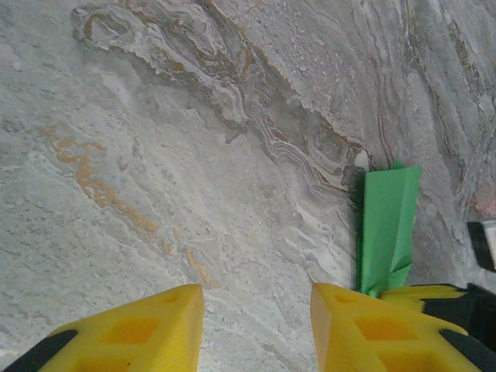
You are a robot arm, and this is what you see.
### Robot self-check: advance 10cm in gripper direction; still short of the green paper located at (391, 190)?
yes

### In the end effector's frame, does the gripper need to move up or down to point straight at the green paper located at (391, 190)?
down

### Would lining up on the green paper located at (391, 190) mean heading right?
yes

